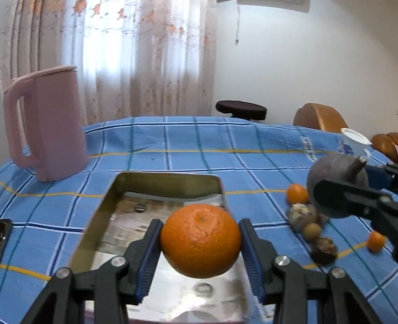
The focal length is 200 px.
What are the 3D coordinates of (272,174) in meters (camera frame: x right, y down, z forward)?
(0.152, 0.023, 0.382)

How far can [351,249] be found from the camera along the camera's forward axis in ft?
0.641

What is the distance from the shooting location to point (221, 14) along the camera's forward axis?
2116 mm

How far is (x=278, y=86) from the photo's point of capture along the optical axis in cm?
229.6

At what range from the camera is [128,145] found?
17.04 inches

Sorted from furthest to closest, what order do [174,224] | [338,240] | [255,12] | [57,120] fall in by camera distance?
[255,12] > [57,120] > [338,240] > [174,224]

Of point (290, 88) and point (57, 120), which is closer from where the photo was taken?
point (57, 120)

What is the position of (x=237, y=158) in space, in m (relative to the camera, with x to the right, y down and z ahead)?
(0.086, -0.008, 0.432)

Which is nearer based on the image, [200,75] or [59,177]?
[59,177]

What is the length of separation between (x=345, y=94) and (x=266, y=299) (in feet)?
9.428

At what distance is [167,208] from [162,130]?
0.788 ft

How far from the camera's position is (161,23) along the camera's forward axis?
1267 mm

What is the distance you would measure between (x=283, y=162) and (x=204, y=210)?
15.03 inches

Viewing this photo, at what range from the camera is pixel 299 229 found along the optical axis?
0.227 meters

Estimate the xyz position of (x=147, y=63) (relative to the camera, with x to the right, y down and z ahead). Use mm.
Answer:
(-379, -729, 1276)

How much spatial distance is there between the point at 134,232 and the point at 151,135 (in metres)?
0.272

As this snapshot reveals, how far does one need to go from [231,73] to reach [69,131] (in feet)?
8.261

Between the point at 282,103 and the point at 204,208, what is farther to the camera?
the point at 282,103

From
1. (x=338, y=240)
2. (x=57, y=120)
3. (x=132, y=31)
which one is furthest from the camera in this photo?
(x=132, y=31)

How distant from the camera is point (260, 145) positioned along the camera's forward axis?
476mm

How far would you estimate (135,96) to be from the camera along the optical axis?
53.30 inches

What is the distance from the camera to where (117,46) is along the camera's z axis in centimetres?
103.1

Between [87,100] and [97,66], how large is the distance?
241 millimetres
